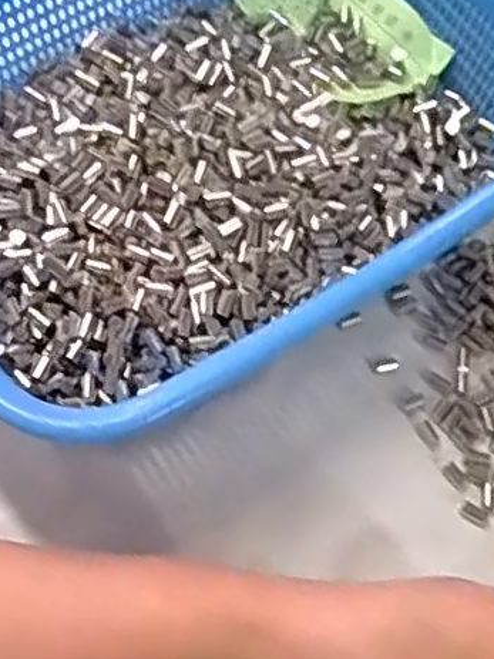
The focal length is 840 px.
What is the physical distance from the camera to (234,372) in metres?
0.295

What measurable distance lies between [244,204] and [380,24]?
0.135m

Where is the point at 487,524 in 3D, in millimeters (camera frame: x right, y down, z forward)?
(101, 82, 348)

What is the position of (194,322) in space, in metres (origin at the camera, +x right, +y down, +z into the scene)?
(-0.021, -0.002, 0.335)

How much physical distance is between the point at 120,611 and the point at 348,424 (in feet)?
0.456

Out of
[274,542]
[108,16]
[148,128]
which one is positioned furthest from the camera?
[108,16]

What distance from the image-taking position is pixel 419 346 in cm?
37.9

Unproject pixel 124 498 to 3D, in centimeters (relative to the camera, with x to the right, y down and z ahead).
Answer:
(-5.0, 6.9, 33.6)

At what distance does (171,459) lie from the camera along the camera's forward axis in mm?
346

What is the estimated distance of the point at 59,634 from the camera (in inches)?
10.24

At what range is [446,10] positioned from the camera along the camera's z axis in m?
0.415

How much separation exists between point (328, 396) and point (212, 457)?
57 mm

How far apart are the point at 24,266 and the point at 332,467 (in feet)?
0.494

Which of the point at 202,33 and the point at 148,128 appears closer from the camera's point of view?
the point at 148,128

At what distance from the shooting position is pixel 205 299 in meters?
0.337

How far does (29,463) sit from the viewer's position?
13.26 inches

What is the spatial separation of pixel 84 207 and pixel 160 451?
10.6 cm

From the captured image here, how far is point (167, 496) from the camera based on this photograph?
33.8 centimetres

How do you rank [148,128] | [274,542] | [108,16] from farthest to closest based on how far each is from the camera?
[108,16]
[148,128]
[274,542]

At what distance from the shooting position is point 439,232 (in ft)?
1.081

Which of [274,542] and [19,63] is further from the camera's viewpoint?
[19,63]

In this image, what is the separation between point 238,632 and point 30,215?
18.9cm
